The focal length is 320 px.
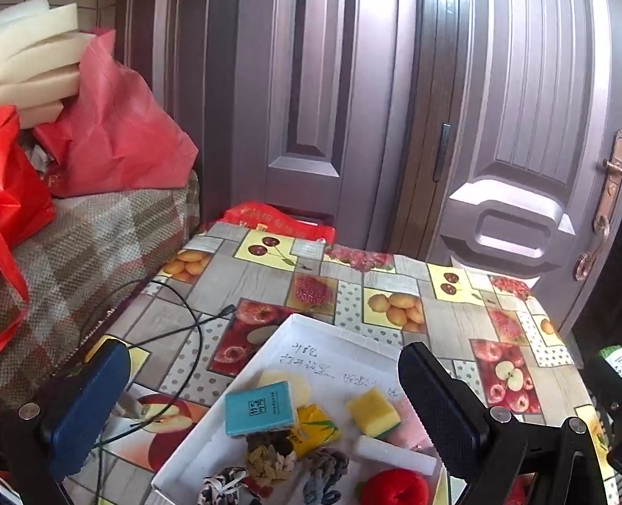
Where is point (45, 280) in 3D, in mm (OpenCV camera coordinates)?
(-403, 43, 372)

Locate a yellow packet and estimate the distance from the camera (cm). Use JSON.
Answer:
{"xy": [316, 431], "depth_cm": 31.1}

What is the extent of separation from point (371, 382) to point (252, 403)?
0.186 metres

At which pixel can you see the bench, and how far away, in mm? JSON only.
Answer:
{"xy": [452, 328], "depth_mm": 548}

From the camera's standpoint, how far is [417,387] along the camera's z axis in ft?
0.304

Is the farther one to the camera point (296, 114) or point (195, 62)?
point (296, 114)

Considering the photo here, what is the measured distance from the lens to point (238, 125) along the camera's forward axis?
896mm

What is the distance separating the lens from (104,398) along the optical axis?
7.4cm

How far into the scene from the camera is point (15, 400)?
309 mm

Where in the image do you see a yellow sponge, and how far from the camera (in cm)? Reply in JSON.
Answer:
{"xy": [372, 412], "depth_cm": 32.6}

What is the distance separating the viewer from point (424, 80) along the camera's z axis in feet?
2.101

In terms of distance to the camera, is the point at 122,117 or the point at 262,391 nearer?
the point at 262,391

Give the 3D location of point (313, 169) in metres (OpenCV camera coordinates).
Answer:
(0.009, -0.241, 0.929)

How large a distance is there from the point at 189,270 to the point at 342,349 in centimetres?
30.9

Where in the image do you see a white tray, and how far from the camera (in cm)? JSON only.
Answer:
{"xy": [184, 460], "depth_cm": 26.3}

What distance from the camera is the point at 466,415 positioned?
0.068 metres

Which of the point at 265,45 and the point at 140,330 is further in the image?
the point at 265,45

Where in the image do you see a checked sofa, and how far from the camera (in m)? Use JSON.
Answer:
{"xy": [79, 260], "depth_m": 0.440}

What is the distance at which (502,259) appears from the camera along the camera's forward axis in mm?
939

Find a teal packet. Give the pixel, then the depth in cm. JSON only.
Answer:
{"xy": [259, 407], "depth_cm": 30.1}

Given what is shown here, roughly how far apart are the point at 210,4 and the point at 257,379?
31.88 inches

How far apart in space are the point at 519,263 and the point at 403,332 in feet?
2.280

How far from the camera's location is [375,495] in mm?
241
